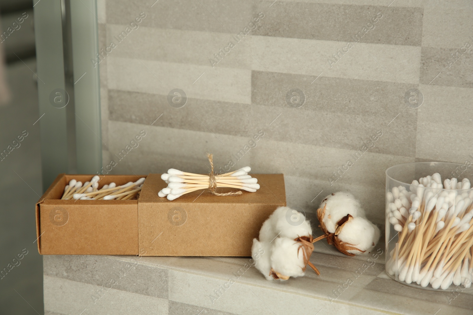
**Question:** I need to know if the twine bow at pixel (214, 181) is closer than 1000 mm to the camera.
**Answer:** yes

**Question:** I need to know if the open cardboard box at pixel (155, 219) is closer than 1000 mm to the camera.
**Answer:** yes

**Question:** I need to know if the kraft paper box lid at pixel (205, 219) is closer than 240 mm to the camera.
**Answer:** no

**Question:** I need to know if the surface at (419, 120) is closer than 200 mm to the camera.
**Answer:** no

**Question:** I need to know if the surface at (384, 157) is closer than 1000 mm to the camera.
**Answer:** yes

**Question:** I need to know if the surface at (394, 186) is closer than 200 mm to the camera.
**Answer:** no

